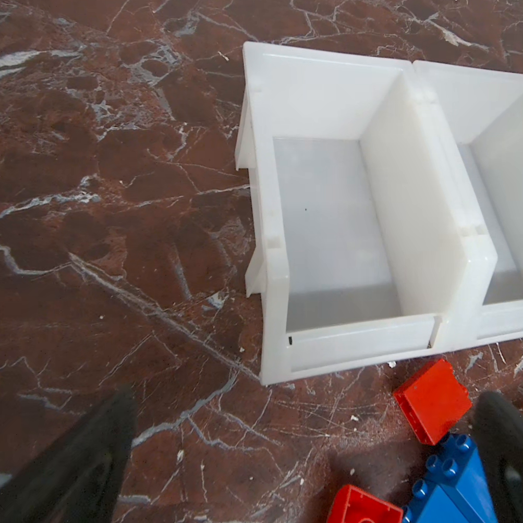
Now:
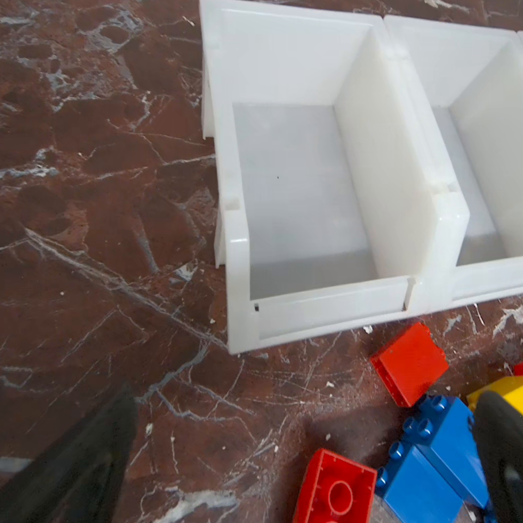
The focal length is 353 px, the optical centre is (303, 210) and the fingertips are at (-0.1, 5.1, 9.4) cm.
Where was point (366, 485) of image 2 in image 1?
out of view
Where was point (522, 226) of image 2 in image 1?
out of view
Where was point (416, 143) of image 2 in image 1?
[445, 186]
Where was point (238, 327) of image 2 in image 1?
[272, 359]
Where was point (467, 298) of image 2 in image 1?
[491, 337]
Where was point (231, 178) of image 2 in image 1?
[272, 217]
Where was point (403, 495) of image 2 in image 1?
out of view
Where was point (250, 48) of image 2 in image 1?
[286, 88]
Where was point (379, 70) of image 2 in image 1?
[408, 113]
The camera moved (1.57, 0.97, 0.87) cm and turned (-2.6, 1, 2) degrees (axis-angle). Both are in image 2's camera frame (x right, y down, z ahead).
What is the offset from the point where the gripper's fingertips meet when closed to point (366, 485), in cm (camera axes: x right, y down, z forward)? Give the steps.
Same point in image 1: out of view, so can't triangulate
Depth ≈ 18.3 cm
Right of the camera ≈ 3.3 cm
Down from the camera ≈ 13.4 cm
From the fingertips = (right, down, depth) - fingertips = (3.3, 13.4, 18.3) - (-0.1, 5.1, 9.4) = (3.4, 8.3, 8.9) cm
Between the fingers? no
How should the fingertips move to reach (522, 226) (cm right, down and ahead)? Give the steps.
Same point in image 1: out of view, so can't triangulate
Depth ≈ 27.4 cm
Right of the camera = (x - centre x) × depth / focal length = (522 - 303) × 27.4 / 353 = 17.0 cm
Down from the camera = (y - centre y) × depth / focal length = (226 - 210) × 27.4 / 353 = 1.2 cm
From the fingertips = (right, down, depth) - fingertips = (17.0, 1.2, 27.4) - (-0.1, 5.1, 9.4) = (17.1, -3.9, 18.0) cm
Between the fingers? no
